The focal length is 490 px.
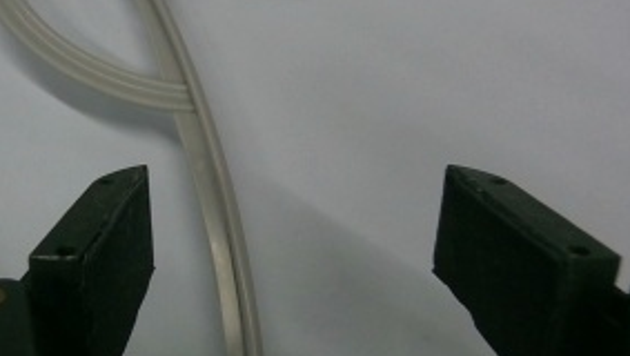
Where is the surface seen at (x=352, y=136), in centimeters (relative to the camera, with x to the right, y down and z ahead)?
(1.1, -1.2, 14.8)

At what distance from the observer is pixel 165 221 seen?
129mm

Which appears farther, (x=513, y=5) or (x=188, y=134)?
(x=513, y=5)

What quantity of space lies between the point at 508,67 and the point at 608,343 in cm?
11.4

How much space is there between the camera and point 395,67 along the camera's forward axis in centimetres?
16.0

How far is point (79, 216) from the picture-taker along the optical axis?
2.83 inches

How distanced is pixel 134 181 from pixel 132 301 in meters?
0.021

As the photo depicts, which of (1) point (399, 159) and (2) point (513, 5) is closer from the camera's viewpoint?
(1) point (399, 159)

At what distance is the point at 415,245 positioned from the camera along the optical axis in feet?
0.459

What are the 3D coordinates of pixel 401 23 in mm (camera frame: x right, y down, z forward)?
(29, -52, 167)

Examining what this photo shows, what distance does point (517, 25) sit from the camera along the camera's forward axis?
0.574 feet

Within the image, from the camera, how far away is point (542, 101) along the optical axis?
165 millimetres

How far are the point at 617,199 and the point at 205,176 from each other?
12.3 centimetres

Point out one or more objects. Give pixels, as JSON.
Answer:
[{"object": "grey hanger", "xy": [212, 192]}]

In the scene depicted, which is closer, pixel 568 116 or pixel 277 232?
pixel 277 232

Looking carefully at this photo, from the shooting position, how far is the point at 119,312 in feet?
0.245

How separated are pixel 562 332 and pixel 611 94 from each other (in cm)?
12.5

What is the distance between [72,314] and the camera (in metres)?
0.062
